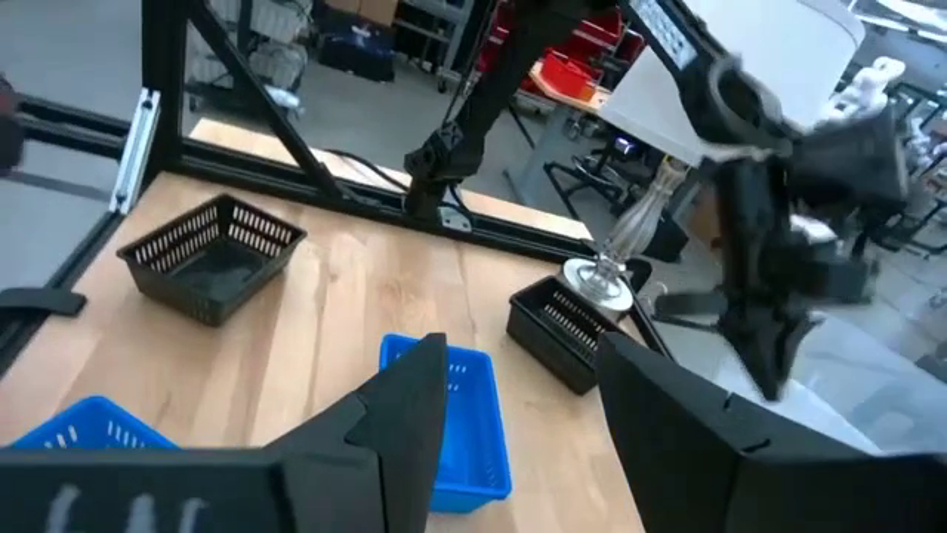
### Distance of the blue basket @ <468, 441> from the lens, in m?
0.463 m.

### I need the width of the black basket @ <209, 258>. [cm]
15.3 cm.

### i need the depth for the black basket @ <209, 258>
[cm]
54.1 cm.

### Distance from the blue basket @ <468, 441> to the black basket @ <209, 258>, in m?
0.355 m.

